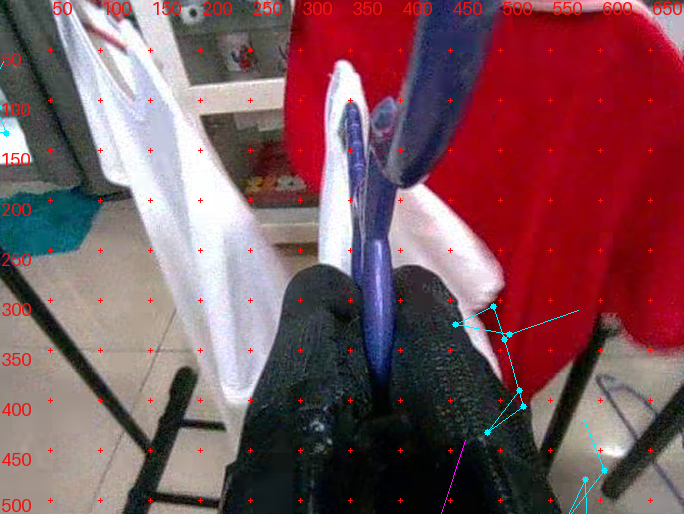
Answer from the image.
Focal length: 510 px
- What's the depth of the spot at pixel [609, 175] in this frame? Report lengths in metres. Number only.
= 0.291
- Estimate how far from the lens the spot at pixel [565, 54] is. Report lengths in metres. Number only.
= 0.276
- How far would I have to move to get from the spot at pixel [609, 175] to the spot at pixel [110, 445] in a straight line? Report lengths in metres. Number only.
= 0.943
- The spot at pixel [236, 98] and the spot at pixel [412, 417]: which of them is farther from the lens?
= spot at pixel [236, 98]
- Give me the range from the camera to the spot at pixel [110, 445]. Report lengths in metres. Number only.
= 0.923
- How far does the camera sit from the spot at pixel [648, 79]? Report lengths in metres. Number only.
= 0.258
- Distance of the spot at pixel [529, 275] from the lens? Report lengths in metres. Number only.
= 0.358
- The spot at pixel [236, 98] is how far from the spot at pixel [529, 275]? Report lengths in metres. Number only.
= 0.769
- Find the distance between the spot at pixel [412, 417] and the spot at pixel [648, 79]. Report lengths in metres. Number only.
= 0.270
